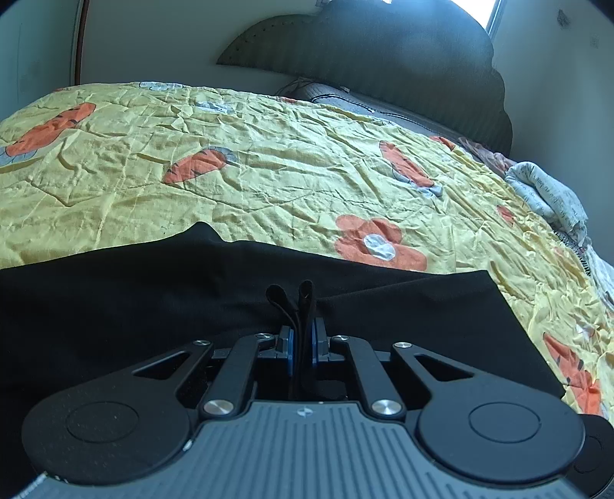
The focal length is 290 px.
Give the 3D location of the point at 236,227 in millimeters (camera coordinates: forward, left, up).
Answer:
(235, 56, 25)

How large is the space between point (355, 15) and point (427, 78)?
1.793 feet

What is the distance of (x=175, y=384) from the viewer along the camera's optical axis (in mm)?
64

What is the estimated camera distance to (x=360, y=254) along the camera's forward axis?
0.25 m

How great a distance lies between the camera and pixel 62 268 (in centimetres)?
13.7

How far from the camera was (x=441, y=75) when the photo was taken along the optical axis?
1283 mm

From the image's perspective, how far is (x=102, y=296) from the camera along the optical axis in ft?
0.46

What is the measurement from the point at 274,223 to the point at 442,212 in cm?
26.9

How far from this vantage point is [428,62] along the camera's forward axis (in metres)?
1.22

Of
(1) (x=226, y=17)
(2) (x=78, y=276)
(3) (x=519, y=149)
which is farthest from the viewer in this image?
(3) (x=519, y=149)

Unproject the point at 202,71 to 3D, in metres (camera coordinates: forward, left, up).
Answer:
(1.114, 0.493, 0.900)

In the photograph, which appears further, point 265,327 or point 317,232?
point 317,232

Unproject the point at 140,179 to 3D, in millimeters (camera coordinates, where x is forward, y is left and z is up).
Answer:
(242, 161, 77)

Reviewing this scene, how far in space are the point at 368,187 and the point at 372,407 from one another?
33.6cm

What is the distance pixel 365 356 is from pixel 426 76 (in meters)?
1.74

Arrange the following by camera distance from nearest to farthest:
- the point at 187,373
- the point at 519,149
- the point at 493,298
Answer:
the point at 187,373 < the point at 493,298 < the point at 519,149

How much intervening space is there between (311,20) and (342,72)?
1.082 feet

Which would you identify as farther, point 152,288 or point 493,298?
point 493,298

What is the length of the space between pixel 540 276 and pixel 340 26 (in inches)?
54.46

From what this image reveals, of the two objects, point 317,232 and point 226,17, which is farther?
point 226,17

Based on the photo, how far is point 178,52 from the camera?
1.01m

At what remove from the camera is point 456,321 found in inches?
8.32

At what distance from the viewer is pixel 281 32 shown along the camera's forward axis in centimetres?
105.4
